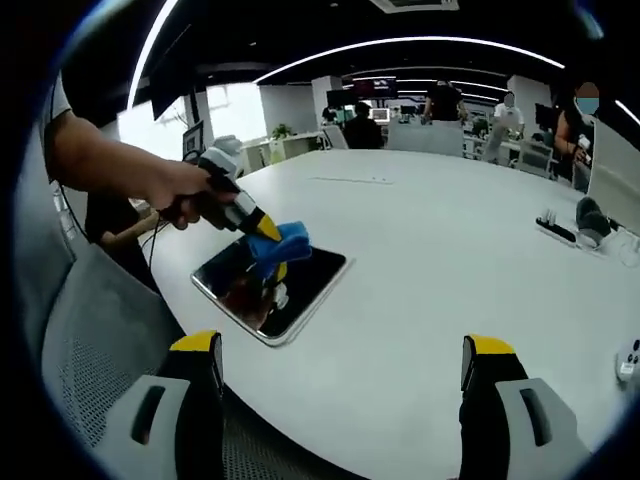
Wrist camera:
Which is at less depth: point (454, 202) or the table near (420, 260)?
A. the table near (420, 260)
B. point (454, 202)
A
Say whether the blue cloth near (284, 242) is located less than 70 centimetres from the camera that shot this.
A. Yes
B. No
A
quick q: point (172, 308) farther from cam than point (262, 119)?
A. No
B. Yes
A
Calculate the distance from the blue cloth near (284, 242) to point (146, 227).
A. 43 centimetres
B. 87 centimetres
C. 61 centimetres
C
